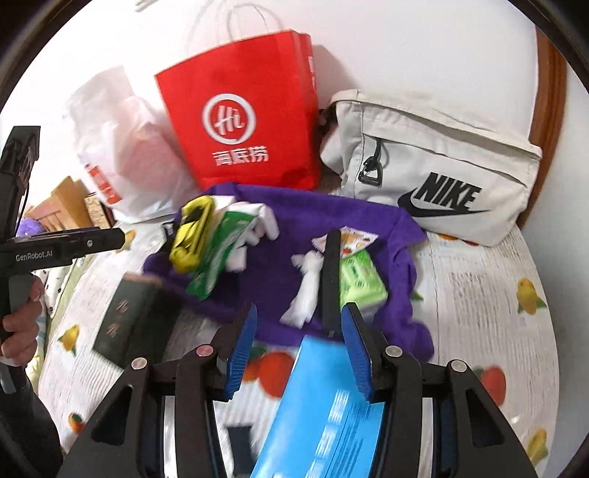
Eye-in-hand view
What's the camera's distance to the spot at (321, 244) (m)? Reply in plain English.

The spot at (321, 244) has a depth from the camera of 0.286 m.

depth of the spot at (263, 289)
I need it in m. Reply in plain English.

The spot at (263, 289) lies at roughly 0.270 m from the camera.

Compute the depth of the spot at (182, 384) in camera coordinates. I need it in m. Reply in plain English.

The range from the camera to the spot at (182, 384) is 0.056 m.

How far does the spot at (426, 173) lie from the point of view of this shot (m)? Reply in plain English.

The spot at (426, 173) appears at a camera distance of 0.240 m.

0.04 m — is the spot at (158, 369) closer than that to the camera? Return a boolean.

False

From where this photo was taken, how far away is the spot at (140, 110) (m)? Reply in plain English.

Along the camera's viewing axis, the spot at (140, 110) is 0.272 m out.

What's the distance from my viewpoint to the spot at (151, 178) (m)? Reply in plain English.

In this image, the depth of the spot at (151, 178) is roughly 0.333 m.

